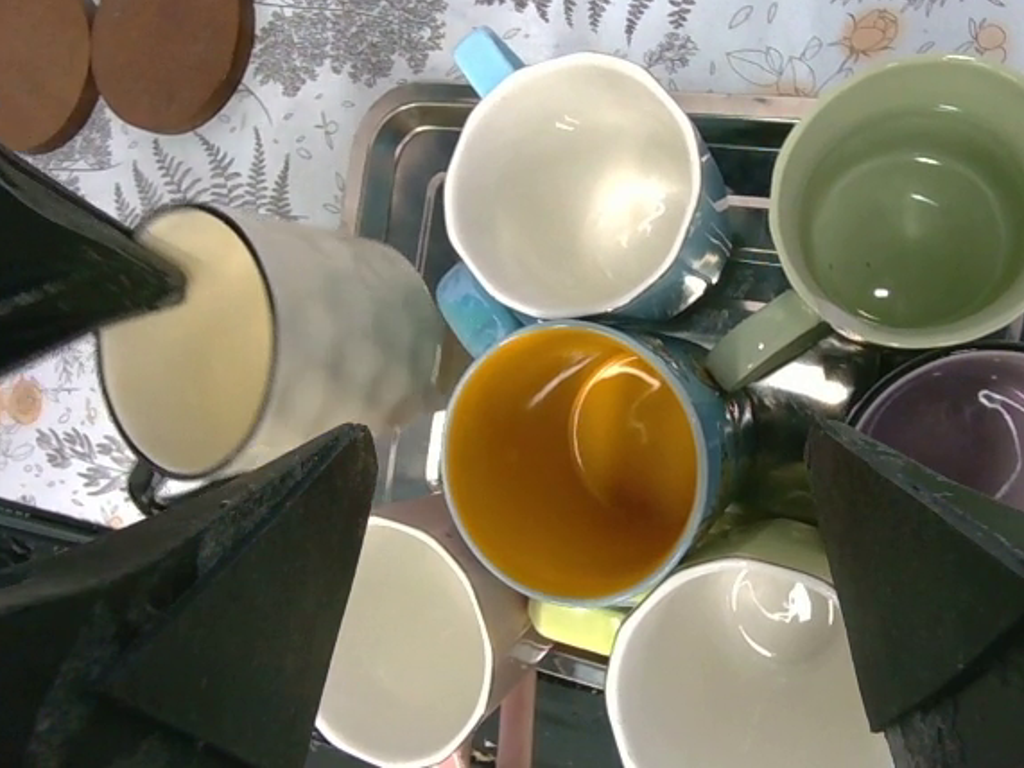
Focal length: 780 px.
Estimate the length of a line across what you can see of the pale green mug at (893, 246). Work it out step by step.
True size ≈ 8.5 cm
Endpoints: (859, 76), (914, 349)
Size in the image = √((914 − 859)² + (349 − 76)²) = 278 px
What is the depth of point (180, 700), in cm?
8.1
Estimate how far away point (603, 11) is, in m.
0.356
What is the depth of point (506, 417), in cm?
26.8
